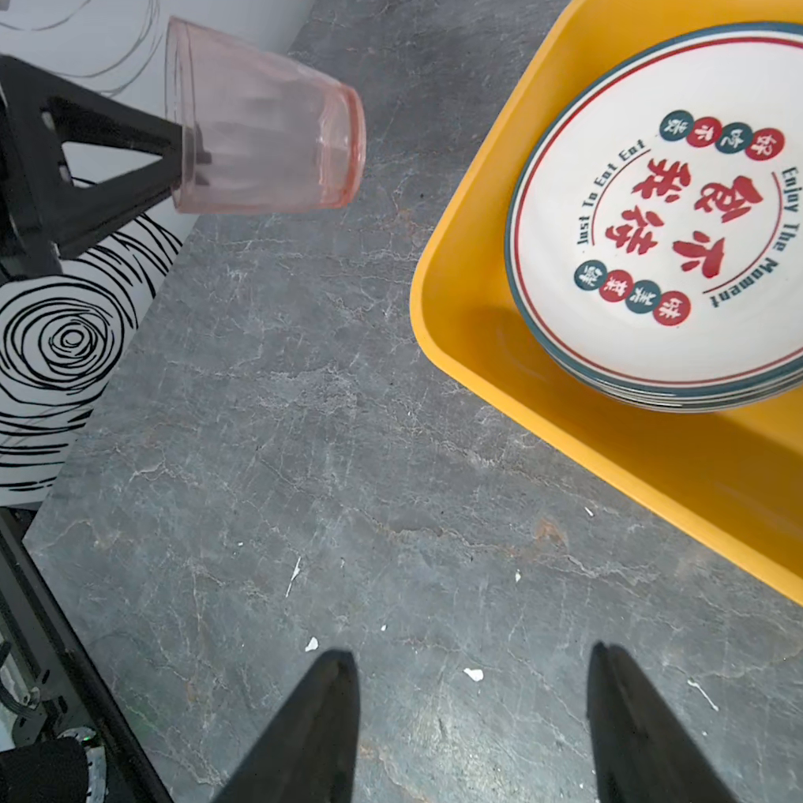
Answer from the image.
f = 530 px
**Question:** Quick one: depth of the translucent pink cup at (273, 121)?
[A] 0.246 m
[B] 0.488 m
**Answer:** A

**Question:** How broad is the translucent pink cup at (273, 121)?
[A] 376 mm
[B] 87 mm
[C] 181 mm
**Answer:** B

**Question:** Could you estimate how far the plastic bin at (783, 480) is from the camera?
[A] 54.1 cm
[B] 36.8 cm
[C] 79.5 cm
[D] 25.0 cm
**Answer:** D

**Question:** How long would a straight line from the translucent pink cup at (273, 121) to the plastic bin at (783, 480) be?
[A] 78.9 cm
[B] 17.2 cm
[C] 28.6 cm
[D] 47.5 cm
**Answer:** C

